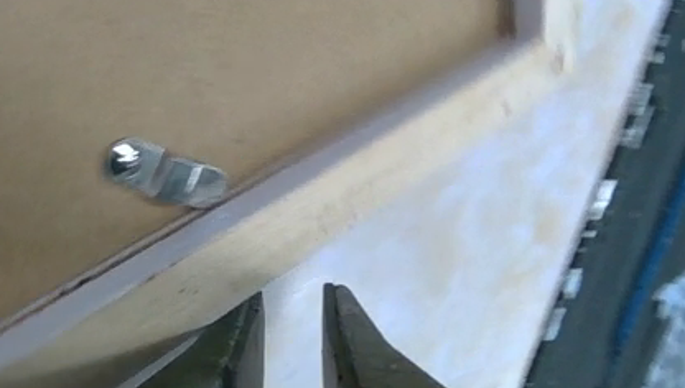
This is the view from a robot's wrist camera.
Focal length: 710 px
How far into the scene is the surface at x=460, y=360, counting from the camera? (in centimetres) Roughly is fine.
About 23cm
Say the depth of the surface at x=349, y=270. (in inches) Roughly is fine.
About 7in
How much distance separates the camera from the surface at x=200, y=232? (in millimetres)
About 135mm
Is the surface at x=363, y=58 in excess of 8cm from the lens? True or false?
True
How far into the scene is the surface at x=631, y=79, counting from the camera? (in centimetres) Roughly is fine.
About 24cm
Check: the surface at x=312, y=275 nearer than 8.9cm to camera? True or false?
False
